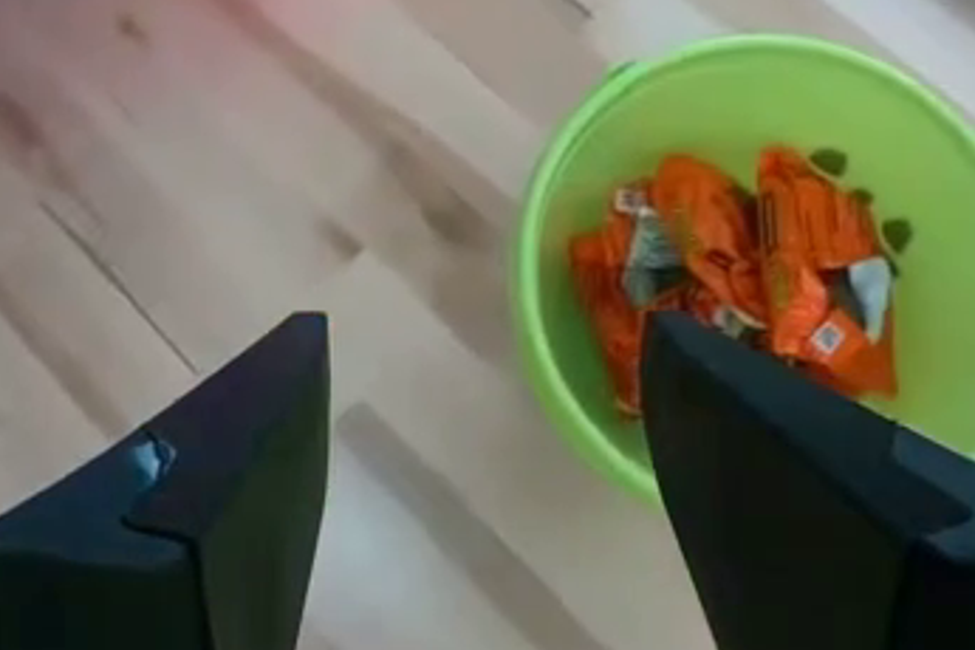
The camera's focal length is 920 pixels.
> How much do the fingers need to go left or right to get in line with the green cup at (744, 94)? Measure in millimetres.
right by 96mm
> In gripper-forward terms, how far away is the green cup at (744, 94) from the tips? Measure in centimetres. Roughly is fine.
20cm
